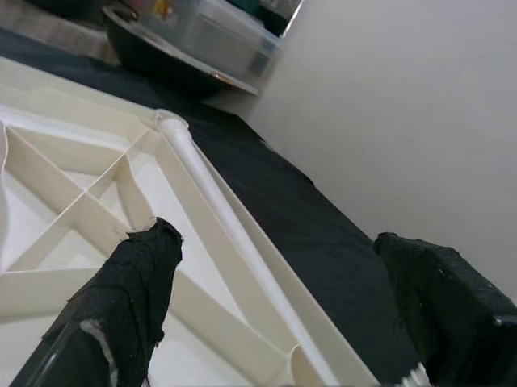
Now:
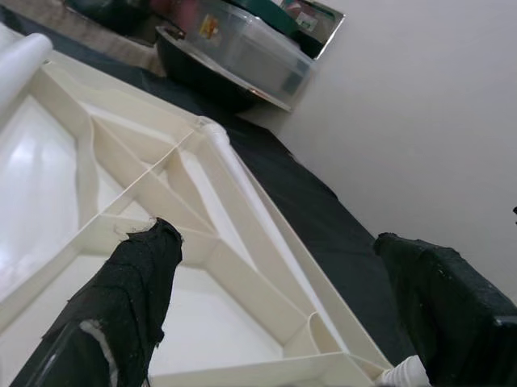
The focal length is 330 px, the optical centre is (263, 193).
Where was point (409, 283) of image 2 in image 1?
on the gripper
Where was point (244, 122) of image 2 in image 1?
[210, 110]
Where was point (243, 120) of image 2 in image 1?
[209, 107]
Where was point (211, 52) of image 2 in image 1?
[166, 34]
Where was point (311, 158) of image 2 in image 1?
[284, 143]
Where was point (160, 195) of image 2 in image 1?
[102, 220]
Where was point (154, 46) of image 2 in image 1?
[105, 30]
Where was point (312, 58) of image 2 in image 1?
[277, 36]
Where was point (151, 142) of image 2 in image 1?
[93, 150]
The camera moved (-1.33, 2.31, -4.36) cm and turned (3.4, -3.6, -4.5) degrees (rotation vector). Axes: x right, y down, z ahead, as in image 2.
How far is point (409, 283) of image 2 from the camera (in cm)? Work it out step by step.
In image 1: it moves with the camera, so can't triangulate
Depth by eye ≈ 8.6 cm
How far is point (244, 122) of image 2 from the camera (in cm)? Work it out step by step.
In image 1: (210, 110)
Lens distortion: small
Without the rotation = (210, 110) rotated by (-3.4, 3.6, 4.5) degrees = (237, 128)
Shift in x = 237 - 244 = -7 px, too small to triangulate
Depth by eye ≈ 86.0 cm
